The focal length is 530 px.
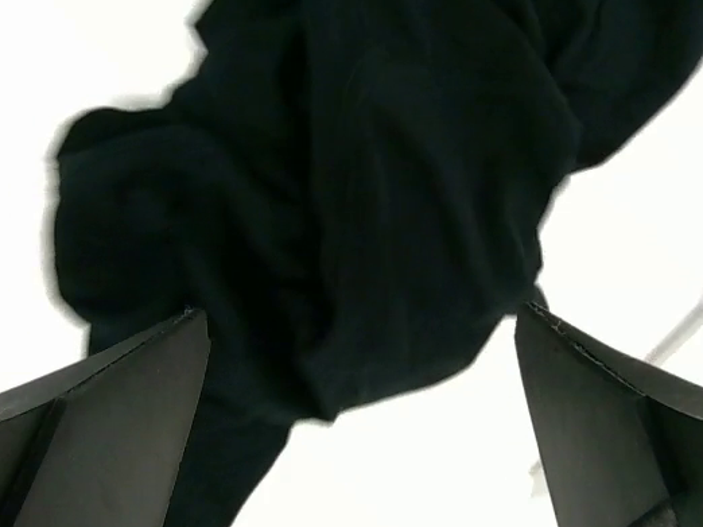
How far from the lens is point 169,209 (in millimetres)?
253

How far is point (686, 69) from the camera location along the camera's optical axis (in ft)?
0.908

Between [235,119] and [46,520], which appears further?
[235,119]

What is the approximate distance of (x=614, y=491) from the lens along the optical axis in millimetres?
85

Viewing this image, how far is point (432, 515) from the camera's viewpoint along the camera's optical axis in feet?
1.049

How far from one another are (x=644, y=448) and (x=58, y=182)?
0.261 m

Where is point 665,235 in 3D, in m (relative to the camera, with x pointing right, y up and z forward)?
(0.191, 0.017, 0.311)

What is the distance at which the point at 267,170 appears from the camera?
0.249 meters

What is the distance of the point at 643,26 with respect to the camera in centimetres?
26.9

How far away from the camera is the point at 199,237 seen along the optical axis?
25.5 cm

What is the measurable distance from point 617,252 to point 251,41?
0.777ft

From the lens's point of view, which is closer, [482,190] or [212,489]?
[482,190]

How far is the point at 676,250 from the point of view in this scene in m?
0.313

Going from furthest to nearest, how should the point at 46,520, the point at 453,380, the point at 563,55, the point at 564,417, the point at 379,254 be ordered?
the point at 453,380, the point at 563,55, the point at 379,254, the point at 564,417, the point at 46,520

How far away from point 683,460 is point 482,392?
25.7 centimetres

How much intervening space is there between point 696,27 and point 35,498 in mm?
337

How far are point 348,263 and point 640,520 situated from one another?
0.564 ft

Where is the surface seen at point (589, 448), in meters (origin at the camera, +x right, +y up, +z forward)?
(0.043, -0.034, 0.095)

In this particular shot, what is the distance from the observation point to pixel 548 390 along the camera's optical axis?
0.118 meters

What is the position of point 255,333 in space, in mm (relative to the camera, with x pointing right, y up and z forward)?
(-46, -33, 258)

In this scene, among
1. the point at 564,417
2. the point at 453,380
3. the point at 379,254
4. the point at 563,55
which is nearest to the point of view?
the point at 564,417

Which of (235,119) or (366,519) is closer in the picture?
(235,119)

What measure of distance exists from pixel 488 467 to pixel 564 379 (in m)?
0.237
